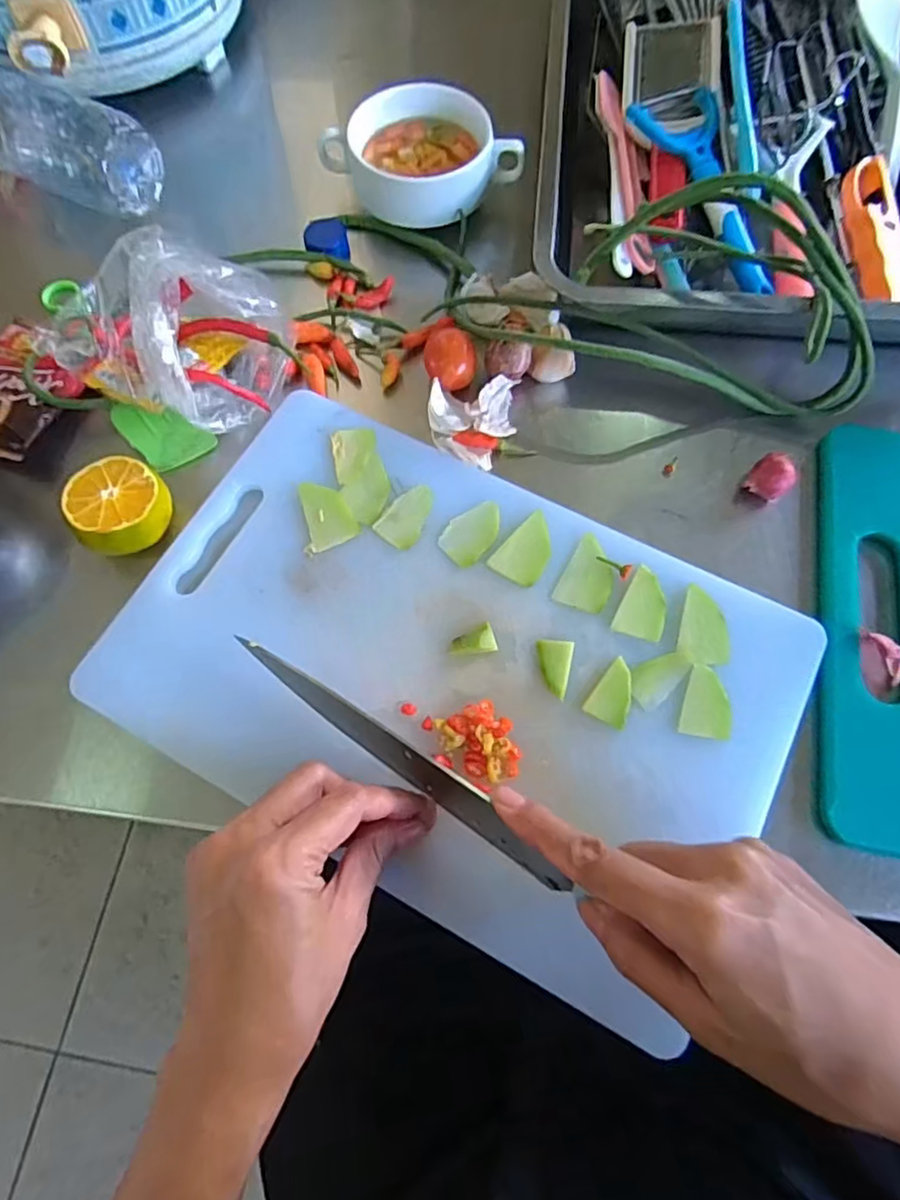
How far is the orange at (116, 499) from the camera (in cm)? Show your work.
Endpoints: (60, 506), (173, 506)
True size ≈ 6.5 cm
Apparent size = 173 - 60 = 113 px
Focal length ≈ 610 px
Distance = focal length * true size / apparent size = 610 * 6.5 / 113 = 35.1 cm
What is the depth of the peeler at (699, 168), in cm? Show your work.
Endpoints: (645, 103), (772, 293)
True size ≈ 15.4 cm
Apparent size = sqrt((772 - 645)^2 + (293 - 103)^2) = 229 px
Distance = focal length * true size / apparent size = 610 * 15.4 / 229 = 41.0 cm
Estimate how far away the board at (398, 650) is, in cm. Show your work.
Endpoints: (75, 668), (688, 1043)
True size ≈ 39.5 cm
Apparent size = sqrt((688 - 75)^2 + (1043 - 668)^2) = 719 px
Distance = focal length * true size / apparent size = 610 * 39.5 / 719 = 33.5 cm
